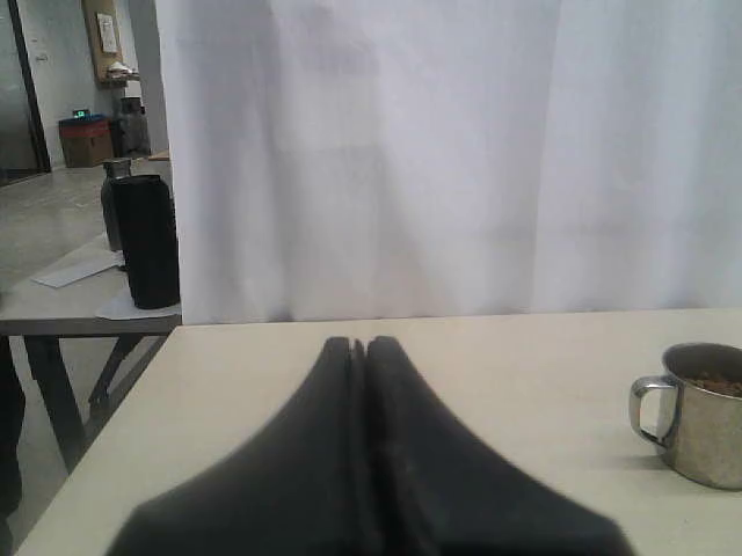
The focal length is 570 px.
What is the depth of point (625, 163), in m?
0.66
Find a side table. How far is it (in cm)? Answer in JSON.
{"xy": [70, 306], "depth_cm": 84.0}
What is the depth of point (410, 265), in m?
0.70
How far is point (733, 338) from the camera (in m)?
0.63
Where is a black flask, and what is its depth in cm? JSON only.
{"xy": [148, 238], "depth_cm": 78.1}
